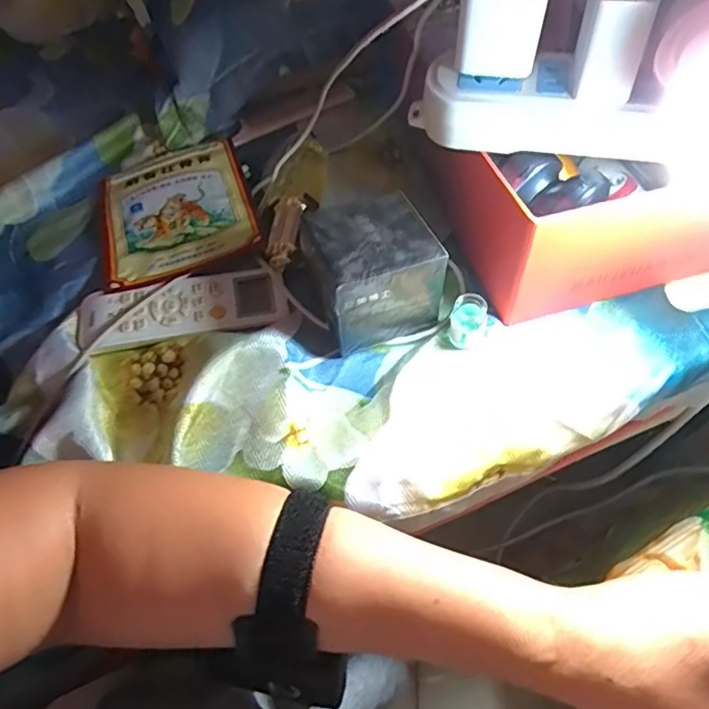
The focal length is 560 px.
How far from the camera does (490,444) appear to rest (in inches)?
13.01

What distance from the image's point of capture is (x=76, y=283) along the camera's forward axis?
1.258 ft

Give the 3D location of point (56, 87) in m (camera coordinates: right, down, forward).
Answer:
(-0.295, -0.264, 0.548)

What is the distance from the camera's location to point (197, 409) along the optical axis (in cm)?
31.5

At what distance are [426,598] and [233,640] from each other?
0.09 metres

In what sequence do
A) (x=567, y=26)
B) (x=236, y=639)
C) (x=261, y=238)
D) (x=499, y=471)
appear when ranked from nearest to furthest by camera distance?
(x=236, y=639) → (x=567, y=26) → (x=499, y=471) → (x=261, y=238)

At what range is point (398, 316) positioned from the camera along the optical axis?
341 millimetres

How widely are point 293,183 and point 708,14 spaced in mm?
257

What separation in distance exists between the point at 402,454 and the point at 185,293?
17.6cm

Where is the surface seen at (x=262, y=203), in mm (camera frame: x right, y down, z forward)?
(-67, -111, 408)

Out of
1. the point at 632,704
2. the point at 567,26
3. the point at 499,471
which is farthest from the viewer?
the point at 499,471

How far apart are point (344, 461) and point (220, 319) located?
124 mm

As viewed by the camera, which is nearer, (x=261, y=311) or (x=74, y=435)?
(x=74, y=435)

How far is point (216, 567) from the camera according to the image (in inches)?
9.08

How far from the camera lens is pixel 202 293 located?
14.49 inches

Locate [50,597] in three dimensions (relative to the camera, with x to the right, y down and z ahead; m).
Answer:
(-0.124, 0.099, 0.227)

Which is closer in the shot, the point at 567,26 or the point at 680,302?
the point at 567,26

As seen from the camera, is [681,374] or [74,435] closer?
[74,435]

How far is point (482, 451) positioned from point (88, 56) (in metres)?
0.54

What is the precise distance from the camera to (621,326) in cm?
36.0

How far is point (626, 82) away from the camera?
269mm

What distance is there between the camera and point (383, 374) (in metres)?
0.34

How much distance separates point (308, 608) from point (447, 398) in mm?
151
